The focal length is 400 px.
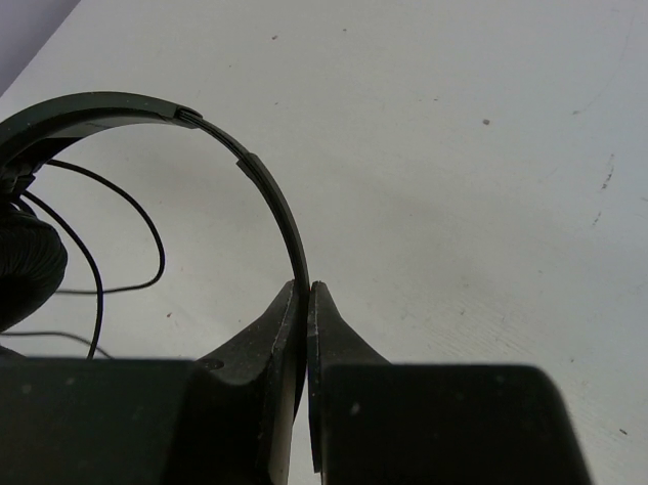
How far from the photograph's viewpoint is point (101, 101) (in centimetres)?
12.0

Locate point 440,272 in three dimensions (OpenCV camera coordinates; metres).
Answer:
(0.099, 0.026, 0.339)

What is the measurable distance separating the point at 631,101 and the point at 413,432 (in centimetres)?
42.2

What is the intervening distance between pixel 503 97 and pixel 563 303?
0.649 feet

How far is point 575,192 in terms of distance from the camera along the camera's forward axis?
32.7 centimetres

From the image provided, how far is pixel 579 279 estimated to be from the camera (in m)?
0.305

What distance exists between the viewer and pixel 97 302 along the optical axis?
0.443m

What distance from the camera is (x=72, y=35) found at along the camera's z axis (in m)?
0.650

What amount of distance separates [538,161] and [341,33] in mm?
270

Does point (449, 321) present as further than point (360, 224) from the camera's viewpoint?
No

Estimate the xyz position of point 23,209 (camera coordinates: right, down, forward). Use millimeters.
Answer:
(-112, -12, 148)

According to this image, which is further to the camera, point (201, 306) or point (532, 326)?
point (201, 306)

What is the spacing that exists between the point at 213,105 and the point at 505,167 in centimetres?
34.2

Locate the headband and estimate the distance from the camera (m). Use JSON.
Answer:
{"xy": [264, 184], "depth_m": 0.126}

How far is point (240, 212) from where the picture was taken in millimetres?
425

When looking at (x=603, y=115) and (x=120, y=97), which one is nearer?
(x=120, y=97)

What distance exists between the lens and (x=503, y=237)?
33.3cm

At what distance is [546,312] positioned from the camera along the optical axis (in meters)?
0.304
